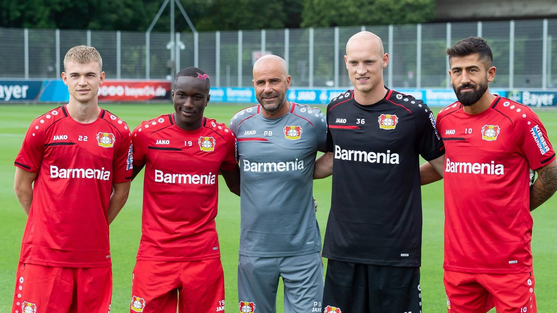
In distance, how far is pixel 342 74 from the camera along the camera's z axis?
122 ft

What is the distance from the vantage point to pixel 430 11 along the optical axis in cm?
5506

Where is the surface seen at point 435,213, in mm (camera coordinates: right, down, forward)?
(2274, 818, 9859)

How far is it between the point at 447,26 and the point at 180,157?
3291cm

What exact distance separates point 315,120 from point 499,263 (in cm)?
158

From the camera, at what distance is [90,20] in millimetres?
52062

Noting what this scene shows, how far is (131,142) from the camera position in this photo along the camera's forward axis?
455 cm

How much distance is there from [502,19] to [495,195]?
5333 centimetres

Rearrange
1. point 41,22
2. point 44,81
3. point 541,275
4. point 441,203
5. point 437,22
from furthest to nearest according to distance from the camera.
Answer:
point 437,22
point 41,22
point 44,81
point 441,203
point 541,275

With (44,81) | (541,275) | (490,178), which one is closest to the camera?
(490,178)

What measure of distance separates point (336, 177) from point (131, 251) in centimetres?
397

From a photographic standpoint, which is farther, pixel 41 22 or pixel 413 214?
pixel 41 22

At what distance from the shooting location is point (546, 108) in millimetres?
31359

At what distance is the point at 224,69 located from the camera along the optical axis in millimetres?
41000

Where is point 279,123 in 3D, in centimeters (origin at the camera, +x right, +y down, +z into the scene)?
(0, -23, 482)

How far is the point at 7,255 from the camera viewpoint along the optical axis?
7523 mm

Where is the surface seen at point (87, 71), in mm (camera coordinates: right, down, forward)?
(-1208, -537, 4312)

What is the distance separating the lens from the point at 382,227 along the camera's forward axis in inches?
171

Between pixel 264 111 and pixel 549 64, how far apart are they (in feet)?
101

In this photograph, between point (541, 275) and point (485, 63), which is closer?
point (485, 63)

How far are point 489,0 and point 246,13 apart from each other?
2053 cm

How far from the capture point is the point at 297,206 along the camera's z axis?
4754 millimetres

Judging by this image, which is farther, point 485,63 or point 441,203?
point 441,203
